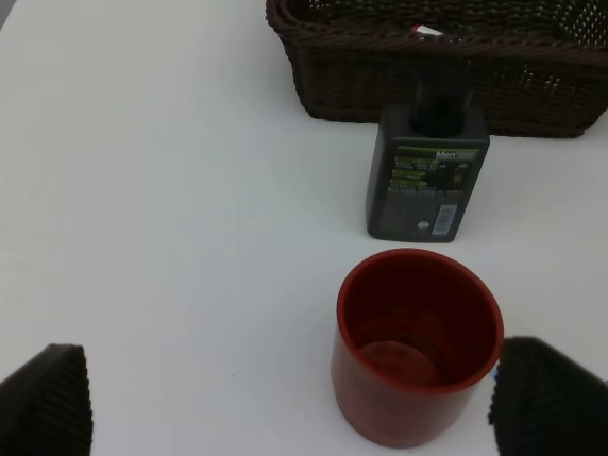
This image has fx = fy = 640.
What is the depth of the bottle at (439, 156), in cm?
39.5
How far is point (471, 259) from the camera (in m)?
0.462
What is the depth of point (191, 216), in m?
0.486
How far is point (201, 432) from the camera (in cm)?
38.0
